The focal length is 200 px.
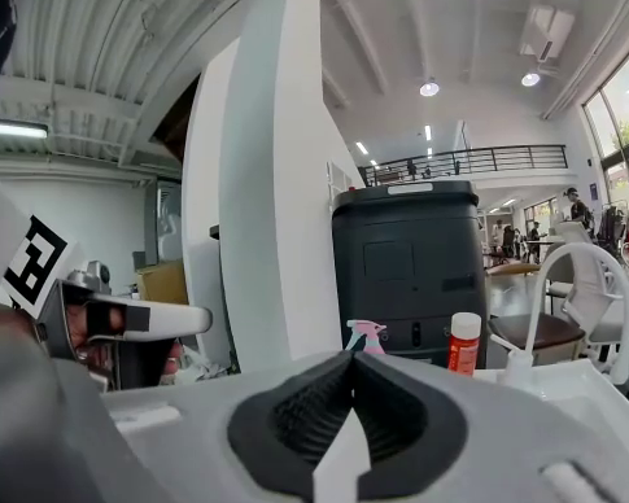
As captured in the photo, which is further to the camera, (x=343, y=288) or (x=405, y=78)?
(x=405, y=78)

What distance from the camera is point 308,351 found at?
44.9cm

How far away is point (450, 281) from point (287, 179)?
1.823 ft

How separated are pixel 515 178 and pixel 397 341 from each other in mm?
6054

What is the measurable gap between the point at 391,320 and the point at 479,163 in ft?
20.216

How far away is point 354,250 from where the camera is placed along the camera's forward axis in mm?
630

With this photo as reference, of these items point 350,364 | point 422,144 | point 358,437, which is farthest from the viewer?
point 422,144

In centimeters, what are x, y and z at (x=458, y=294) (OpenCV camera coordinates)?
(44.9, 13.8, 50.7)

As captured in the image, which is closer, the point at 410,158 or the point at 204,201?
the point at 204,201

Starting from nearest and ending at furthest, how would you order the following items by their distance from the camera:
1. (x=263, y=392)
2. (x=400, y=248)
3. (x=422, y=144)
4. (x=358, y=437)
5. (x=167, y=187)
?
(x=263, y=392) → (x=358, y=437) → (x=400, y=248) → (x=167, y=187) → (x=422, y=144)

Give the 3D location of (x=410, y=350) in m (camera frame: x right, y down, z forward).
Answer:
(0.309, 0.332, 0.554)

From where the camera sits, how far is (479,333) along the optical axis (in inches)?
10.94

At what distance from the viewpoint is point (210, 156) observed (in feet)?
4.018

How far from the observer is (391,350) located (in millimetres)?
578

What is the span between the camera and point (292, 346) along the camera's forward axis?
0.406 metres

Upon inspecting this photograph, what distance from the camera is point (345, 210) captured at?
0.631m

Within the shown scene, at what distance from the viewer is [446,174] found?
477.4 centimetres

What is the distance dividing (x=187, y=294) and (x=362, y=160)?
6.166 metres

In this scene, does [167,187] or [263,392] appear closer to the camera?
[263,392]

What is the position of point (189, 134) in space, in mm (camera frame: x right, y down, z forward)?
(-856, -777, 1130)

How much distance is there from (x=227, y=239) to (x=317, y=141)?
382mm

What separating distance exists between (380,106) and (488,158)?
3.331m

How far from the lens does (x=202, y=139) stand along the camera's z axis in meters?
1.176
